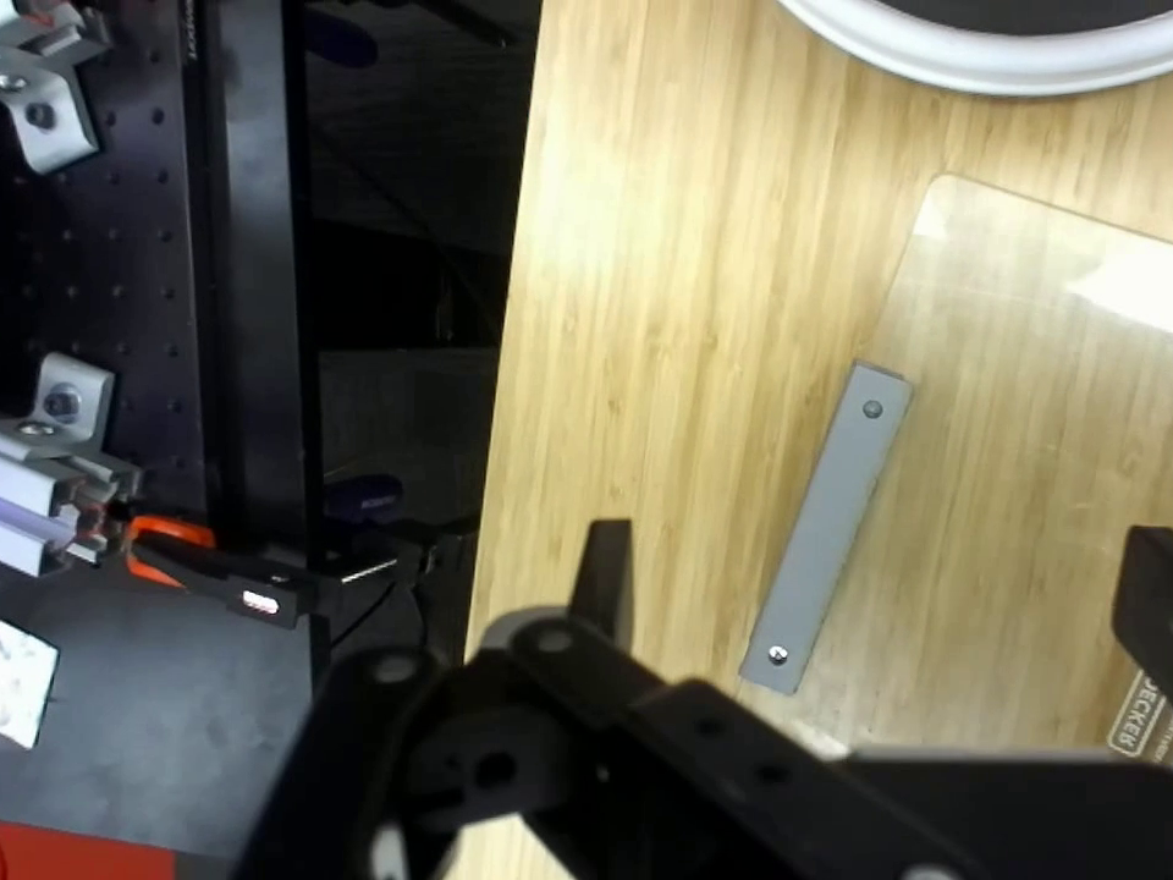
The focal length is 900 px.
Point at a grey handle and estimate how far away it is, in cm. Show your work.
Location: (825, 533)
Opposite edges: (765, 686), (885, 371)
Size in the image = sqrt((885 - 765)^2 + (686 - 371)^2) = 337 px
Real size ≈ 12.9 cm
Depth = focal length * real size / size in the image = 900 * 12.9 / 337 = 34.5 cm
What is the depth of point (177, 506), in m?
0.42
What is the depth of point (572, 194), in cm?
40.7
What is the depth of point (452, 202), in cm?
116.7
